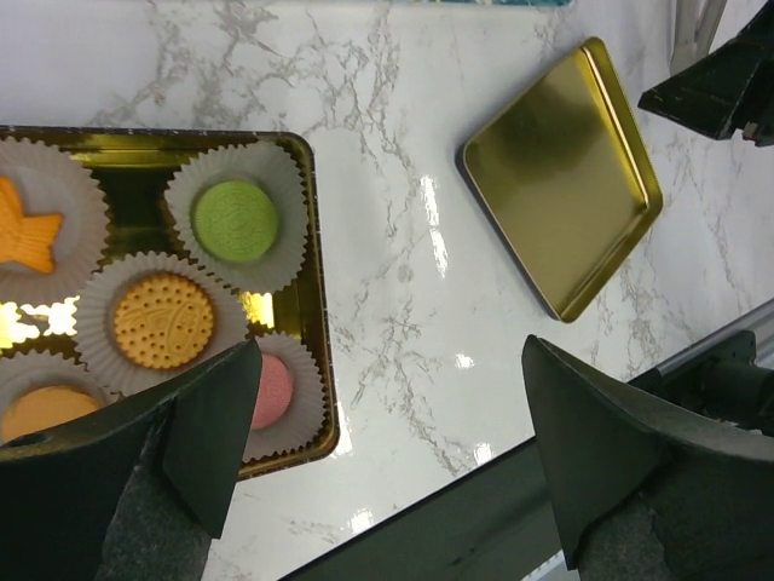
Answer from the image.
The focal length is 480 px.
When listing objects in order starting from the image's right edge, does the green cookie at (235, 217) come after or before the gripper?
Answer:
after
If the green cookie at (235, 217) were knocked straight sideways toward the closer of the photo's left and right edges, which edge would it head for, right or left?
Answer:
left
